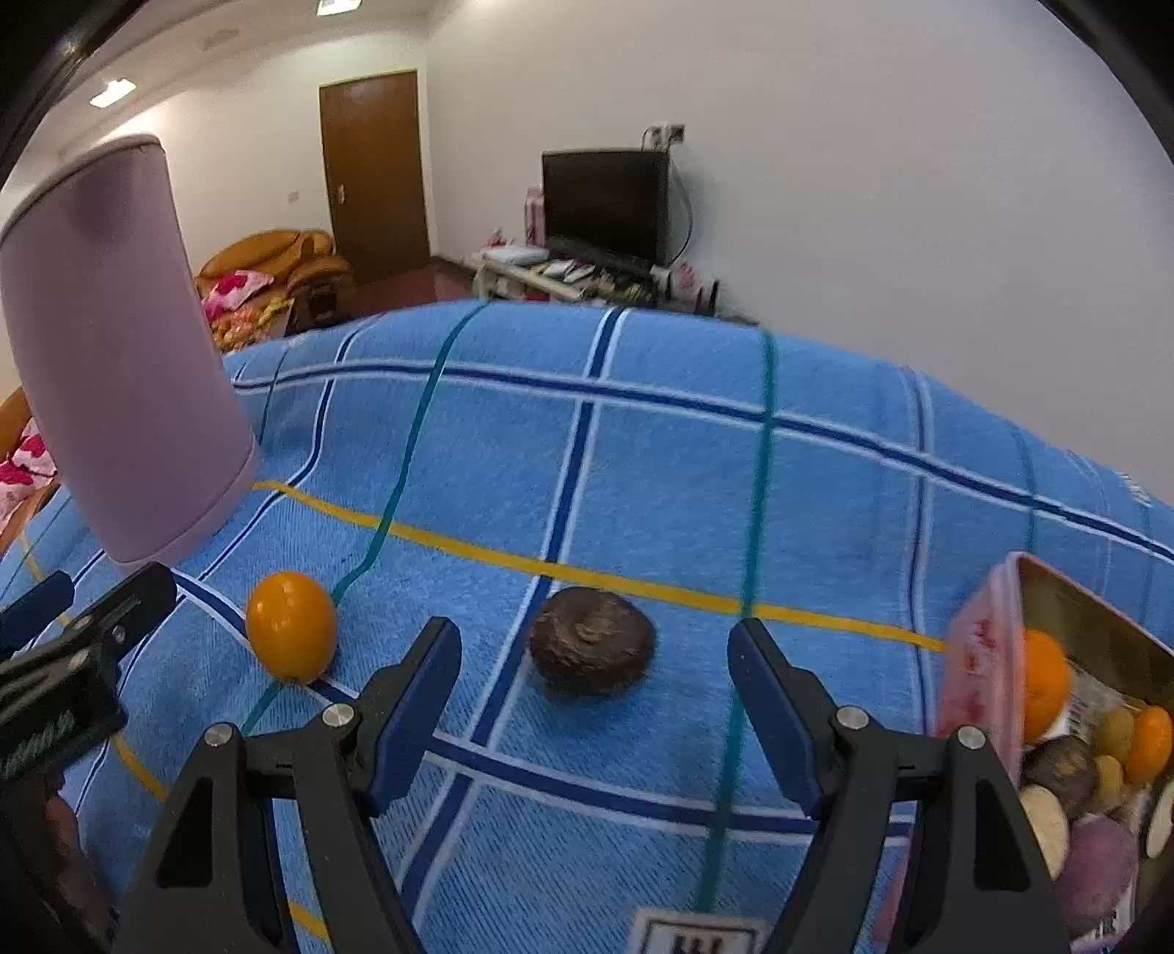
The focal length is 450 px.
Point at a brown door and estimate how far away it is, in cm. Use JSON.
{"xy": [375, 173], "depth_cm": 282.9}
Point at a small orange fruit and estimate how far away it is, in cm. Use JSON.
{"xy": [292, 624], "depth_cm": 11.9}
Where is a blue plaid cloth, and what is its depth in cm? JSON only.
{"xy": [661, 456], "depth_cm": 18.6}
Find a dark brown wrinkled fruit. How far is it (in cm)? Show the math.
Position in the image: (591, 650)
Opposite edges: (529, 634), (655, 650)
Span in the image = √((655 − 529)² + (650 − 634)²) = 127 px
Real span ≈ 3.9 cm
Distance = focal length × real span ÷ span in the image = 450 × 3.9 ÷ 127 = 13.8 cm
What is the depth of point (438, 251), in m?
3.589
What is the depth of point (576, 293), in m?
1.462
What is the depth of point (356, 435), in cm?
21.3
